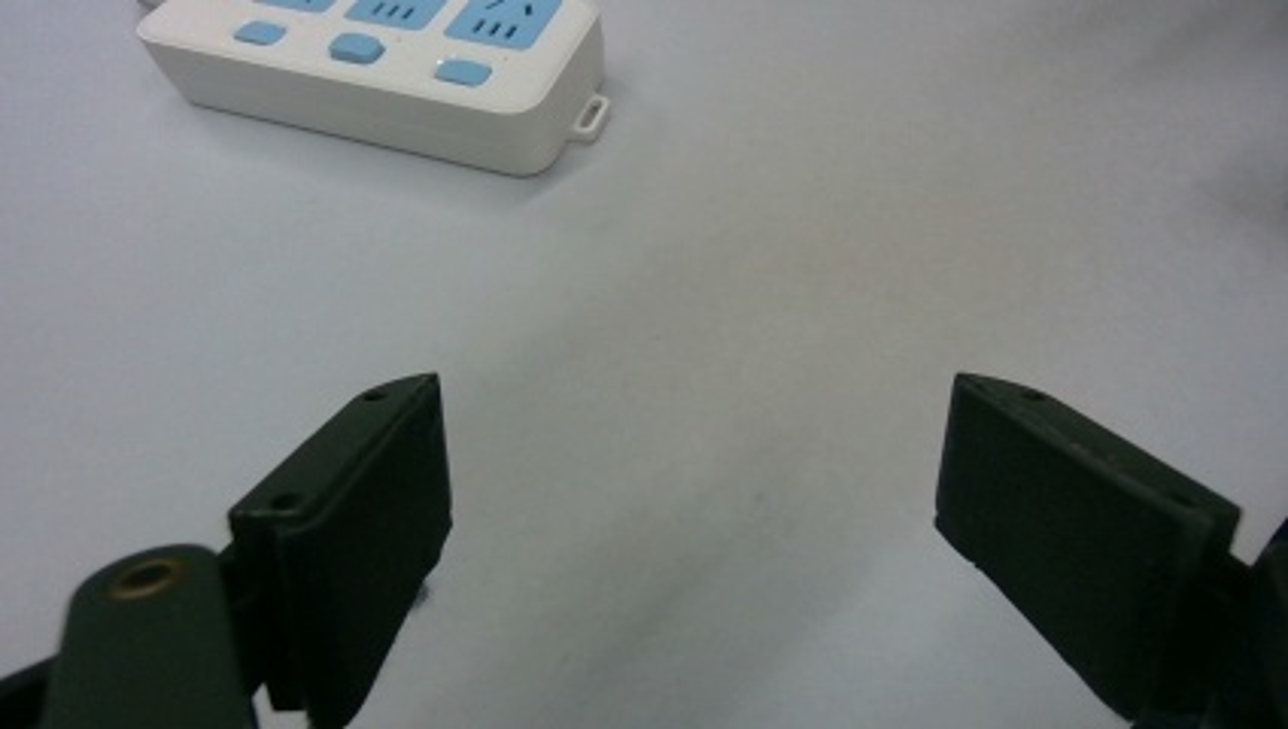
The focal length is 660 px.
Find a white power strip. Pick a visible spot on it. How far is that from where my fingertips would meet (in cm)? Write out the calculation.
Where the fingertips would meet: pixel (703, 402), depth ≈ 11.2 cm
White power strip: pixel (454, 80), depth ≈ 22.1 cm
Forward = object depth - fingertip depth = 22.1 - 11.2 = 10.9 cm
Right of the fingertips ≈ -7.4 cm
Down from the fingertips ≈ -10.2 cm
Straight-line distance = √(forward² + right² + down²) = √(10.9² + (-7.4)² + (-10.2)²) = 16.7 cm
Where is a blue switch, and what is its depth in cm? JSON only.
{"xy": [356, 50], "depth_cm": 22.8}
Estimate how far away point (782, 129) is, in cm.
24.9
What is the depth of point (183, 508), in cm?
17.1
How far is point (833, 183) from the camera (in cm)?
23.2
